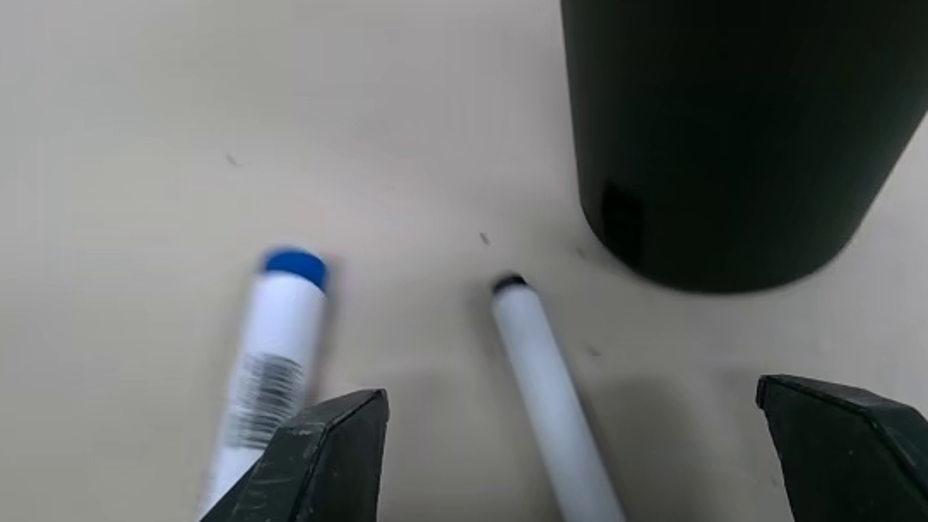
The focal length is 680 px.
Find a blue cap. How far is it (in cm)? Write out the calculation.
Pixel: (295, 261)
Endpoints: (265, 256), (327, 274)
Size in the image = sqrt((327 - 265)**2 + (274 - 256)**2) = 65 px
Physical size ~ 1.3 cm
Distance from the camera = focal length * physical size / size in the image = 680 * 1.3 / 65 = 13.6 cm
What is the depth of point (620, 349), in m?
0.132
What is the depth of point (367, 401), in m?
0.094
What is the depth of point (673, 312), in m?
0.136
